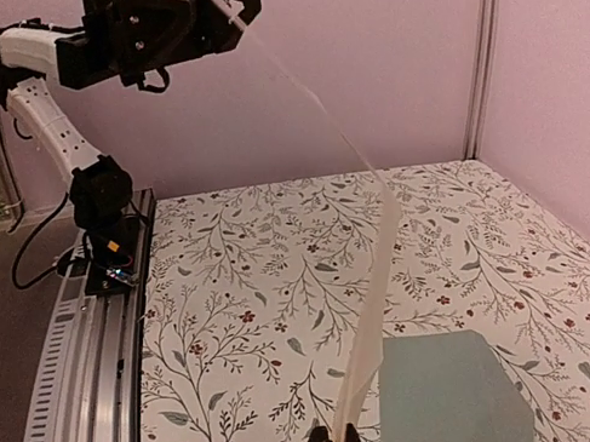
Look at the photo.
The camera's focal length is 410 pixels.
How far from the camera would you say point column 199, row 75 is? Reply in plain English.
The z-distance from the camera to point column 199, row 75 is 71.7 centimetres.
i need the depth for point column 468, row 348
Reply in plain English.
The image puts point column 468, row 348 at a depth of 42.9 centimetres.
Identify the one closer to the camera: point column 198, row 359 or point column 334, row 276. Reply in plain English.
Measured from the camera, the closer of point column 198, row 359 and point column 334, row 276 is point column 198, row 359.
